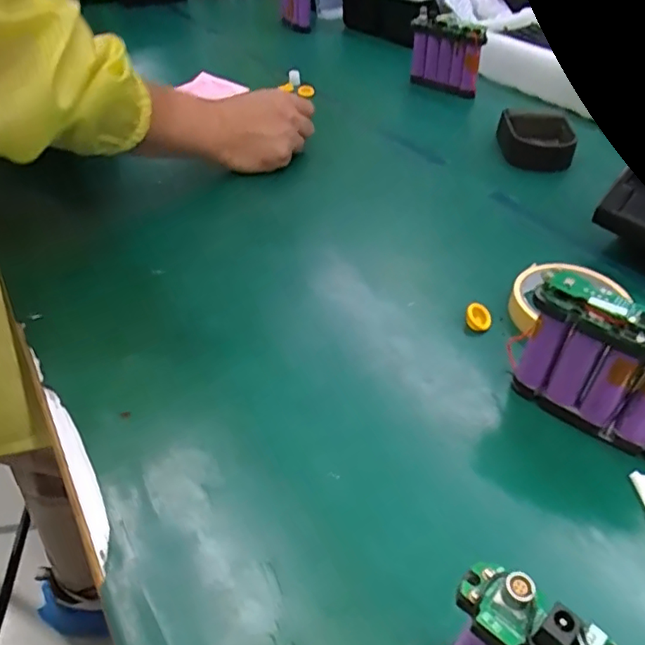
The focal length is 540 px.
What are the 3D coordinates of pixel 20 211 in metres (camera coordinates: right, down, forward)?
(-0.327, -0.120, 0.589)

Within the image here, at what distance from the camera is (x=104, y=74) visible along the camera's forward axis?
0.43 metres

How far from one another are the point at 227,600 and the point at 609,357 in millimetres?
247

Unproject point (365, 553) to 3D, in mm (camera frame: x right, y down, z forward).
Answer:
(23, 124, 292)

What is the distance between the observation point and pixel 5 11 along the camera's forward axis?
375mm

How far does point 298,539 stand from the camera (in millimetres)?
296

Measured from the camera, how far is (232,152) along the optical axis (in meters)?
0.57

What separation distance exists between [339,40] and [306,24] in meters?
0.07

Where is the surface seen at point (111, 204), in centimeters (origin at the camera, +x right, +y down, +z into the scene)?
(-22.4, -12.5, 57.6)

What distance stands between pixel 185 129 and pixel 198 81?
355 millimetres

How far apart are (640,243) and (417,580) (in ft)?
1.14

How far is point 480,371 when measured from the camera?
0.39 m

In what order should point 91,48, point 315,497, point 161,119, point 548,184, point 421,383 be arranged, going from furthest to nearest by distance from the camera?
point 548,184 → point 161,119 → point 91,48 → point 421,383 → point 315,497

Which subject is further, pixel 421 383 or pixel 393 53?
pixel 393 53

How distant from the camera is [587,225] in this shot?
542 millimetres

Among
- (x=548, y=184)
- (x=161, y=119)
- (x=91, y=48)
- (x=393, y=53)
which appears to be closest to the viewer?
(x=91, y=48)

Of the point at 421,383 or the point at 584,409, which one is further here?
the point at 421,383

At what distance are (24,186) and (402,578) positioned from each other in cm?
52.5

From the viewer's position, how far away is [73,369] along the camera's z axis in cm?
40.5

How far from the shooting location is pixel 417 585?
0.28 m

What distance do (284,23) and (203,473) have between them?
1040 millimetres

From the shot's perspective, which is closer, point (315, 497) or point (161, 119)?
point (315, 497)

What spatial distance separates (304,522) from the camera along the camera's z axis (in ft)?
1.00
